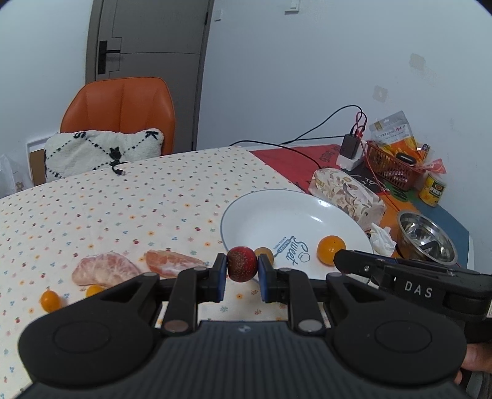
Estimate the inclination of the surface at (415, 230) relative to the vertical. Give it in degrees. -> roughly 59 deg
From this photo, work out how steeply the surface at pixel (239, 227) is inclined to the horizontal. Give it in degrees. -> roughly 40 deg
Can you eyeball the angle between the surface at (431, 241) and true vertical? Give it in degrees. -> roughly 68 deg
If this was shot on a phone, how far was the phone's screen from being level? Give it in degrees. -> roughly 57 deg
